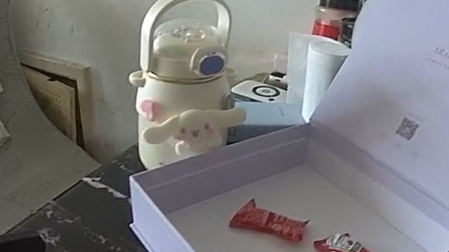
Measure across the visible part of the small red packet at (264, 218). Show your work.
Actual span ~ 6.6 cm
Edge pixels: (237, 212), (305, 229)
Apparent span = sqrt((305 - 237)**2 + (229 - 212)**2) = 70 px
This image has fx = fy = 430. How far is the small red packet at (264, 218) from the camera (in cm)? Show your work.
Distance = focal length * actual span / apparent span = 430 * 6.6 / 70 = 40.5 cm
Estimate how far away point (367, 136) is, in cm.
44.0
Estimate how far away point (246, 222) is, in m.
0.41
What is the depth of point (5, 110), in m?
0.88
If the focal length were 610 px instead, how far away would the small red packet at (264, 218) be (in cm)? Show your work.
Distance = focal length * actual span / apparent span = 610 * 6.6 / 70 = 57.5 cm
